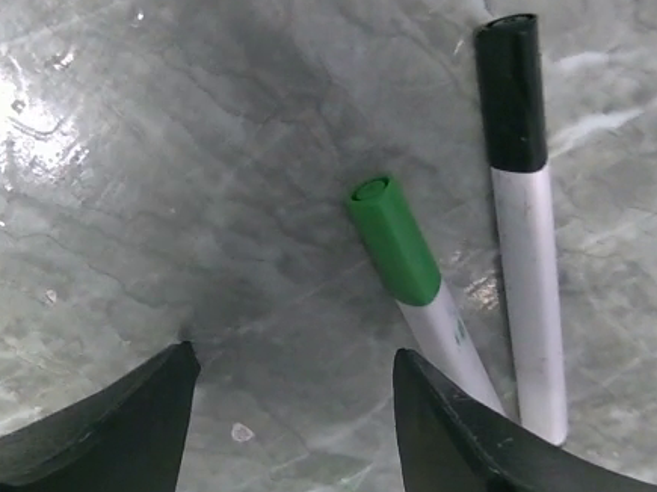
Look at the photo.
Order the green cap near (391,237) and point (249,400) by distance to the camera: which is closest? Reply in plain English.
The green cap near (391,237), by the look of it.
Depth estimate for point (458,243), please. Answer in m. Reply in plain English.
0.146 meters, roughly.
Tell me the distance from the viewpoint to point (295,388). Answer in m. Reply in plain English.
The depth is 0.159 meters.
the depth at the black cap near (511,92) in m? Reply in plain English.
About 0.122 meters from the camera.
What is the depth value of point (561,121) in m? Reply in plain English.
Around 0.135 meters.
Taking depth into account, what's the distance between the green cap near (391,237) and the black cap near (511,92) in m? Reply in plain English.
Estimated: 0.038 meters.
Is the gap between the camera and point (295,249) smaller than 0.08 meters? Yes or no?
No
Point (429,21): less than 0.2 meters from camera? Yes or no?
Yes
